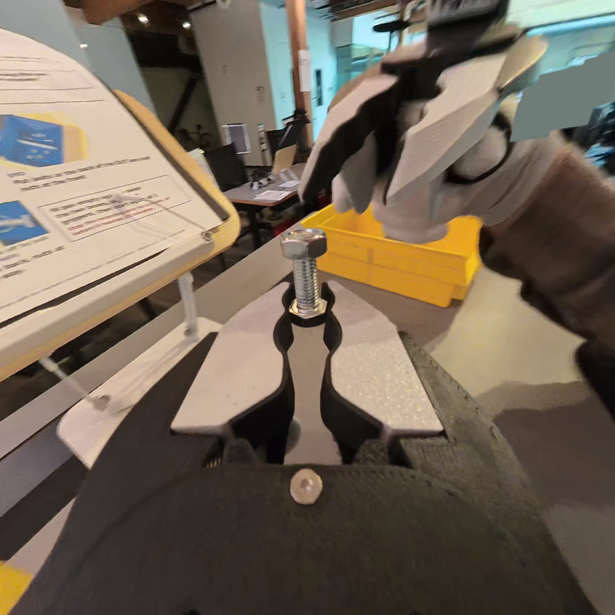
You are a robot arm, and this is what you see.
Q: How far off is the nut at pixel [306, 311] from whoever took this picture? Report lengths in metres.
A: 0.107 m
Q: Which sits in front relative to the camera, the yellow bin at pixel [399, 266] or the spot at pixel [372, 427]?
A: The spot at pixel [372, 427]
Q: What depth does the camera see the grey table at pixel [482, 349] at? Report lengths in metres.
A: 0.343 m
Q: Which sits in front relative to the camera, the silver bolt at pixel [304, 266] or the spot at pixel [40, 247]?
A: The silver bolt at pixel [304, 266]
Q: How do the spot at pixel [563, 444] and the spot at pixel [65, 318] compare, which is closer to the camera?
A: The spot at pixel [65, 318]
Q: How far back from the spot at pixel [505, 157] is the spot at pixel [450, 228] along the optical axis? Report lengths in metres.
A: 0.359 m
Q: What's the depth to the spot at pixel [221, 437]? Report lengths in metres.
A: 0.062 m
